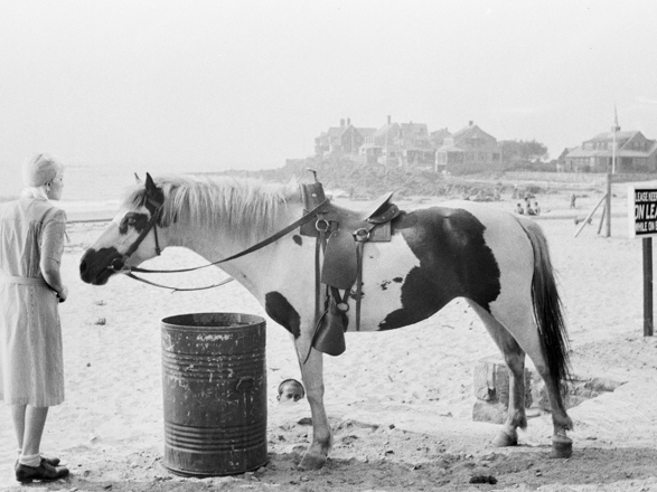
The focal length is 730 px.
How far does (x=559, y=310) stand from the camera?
4382mm

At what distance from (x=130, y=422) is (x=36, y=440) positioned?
73.7 inches

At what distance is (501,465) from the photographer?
4.14m

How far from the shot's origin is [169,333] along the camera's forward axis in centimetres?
405

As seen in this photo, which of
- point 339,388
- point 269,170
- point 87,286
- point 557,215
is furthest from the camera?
point 269,170

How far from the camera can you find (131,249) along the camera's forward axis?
413 cm

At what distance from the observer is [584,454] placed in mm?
4278

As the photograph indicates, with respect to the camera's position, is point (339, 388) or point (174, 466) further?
point (339, 388)

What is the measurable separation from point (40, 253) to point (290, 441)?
1986 mm

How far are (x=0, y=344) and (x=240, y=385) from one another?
128 centimetres

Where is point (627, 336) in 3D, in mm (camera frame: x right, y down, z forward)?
(3141, 947, 7574)

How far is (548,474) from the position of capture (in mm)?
3952

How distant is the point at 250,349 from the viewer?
4.07 metres

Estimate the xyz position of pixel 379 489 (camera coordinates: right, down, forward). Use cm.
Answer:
(27, 130, 387)

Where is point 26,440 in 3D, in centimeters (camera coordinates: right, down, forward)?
(-162, 104, 392)

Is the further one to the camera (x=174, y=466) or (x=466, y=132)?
(x=466, y=132)

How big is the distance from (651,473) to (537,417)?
1.47 metres

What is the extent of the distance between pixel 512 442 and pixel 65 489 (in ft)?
8.63

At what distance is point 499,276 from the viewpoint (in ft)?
14.0

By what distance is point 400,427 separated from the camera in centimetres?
492

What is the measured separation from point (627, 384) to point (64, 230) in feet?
14.1

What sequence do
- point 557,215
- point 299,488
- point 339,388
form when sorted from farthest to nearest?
point 557,215
point 339,388
point 299,488

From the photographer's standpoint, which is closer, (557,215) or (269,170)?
(557,215)
